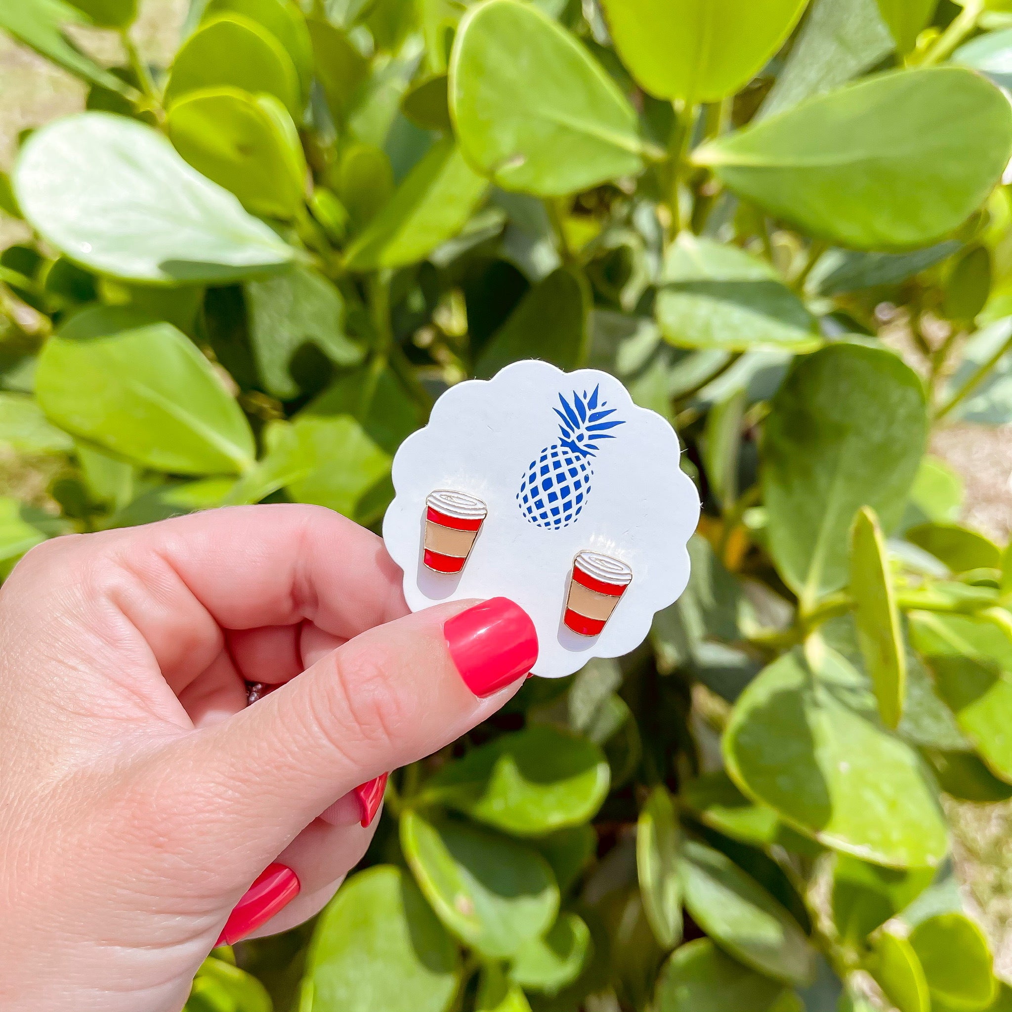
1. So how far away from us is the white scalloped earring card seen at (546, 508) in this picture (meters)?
0.164
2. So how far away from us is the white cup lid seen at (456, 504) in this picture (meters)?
0.163
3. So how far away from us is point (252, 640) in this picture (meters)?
0.224
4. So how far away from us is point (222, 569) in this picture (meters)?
0.202
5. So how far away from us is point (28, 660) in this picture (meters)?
0.174
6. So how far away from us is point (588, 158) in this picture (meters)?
0.190
